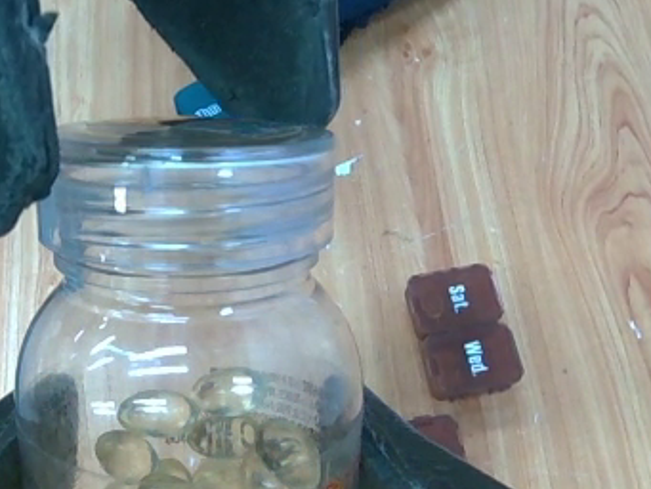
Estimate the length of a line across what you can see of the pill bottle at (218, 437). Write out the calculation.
True size ≈ 4.4 cm
Edges: (21, 437), (357, 437)
Size in the image = 357 - 21 = 336 px
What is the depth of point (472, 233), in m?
0.369
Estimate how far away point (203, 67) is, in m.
0.124
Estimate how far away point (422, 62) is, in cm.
40.3
